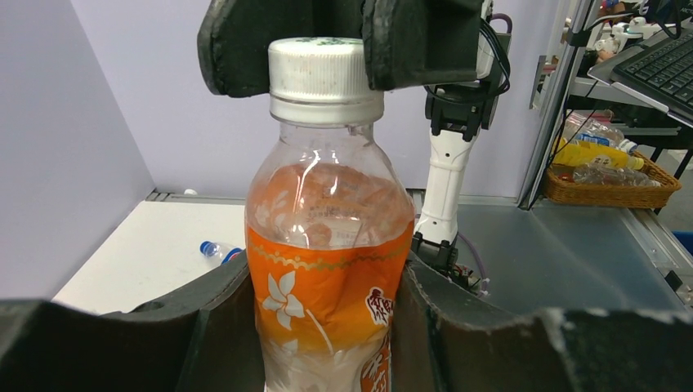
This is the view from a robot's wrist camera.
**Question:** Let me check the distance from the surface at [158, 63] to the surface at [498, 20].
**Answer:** 75.5 cm

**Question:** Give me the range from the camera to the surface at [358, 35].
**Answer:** 13.6 cm

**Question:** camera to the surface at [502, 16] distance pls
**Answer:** 68.5 cm

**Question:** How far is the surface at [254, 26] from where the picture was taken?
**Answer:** 8.5 cm

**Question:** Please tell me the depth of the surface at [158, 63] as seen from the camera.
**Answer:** 82.6 cm

